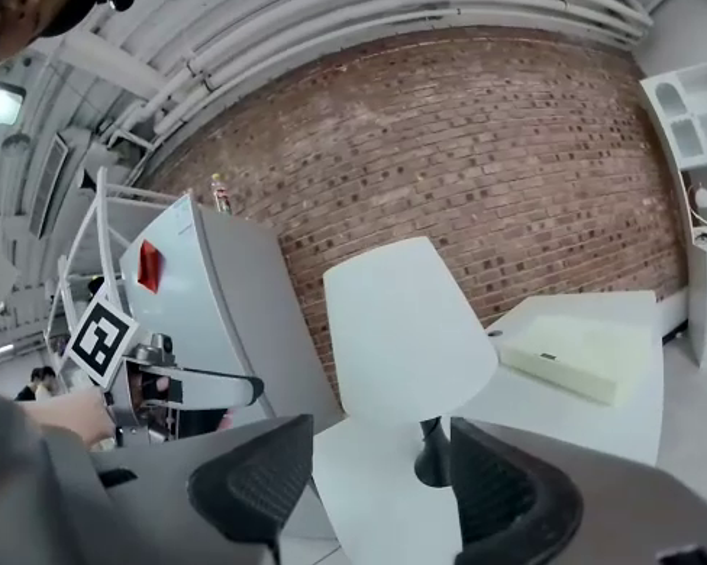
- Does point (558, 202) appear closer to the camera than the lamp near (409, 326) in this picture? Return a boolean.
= False
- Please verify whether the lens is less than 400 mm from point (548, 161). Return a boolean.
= False
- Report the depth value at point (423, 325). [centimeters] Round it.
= 20
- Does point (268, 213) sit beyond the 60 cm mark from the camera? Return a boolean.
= True
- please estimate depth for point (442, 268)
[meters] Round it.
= 0.23
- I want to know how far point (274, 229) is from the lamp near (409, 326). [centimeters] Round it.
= 109
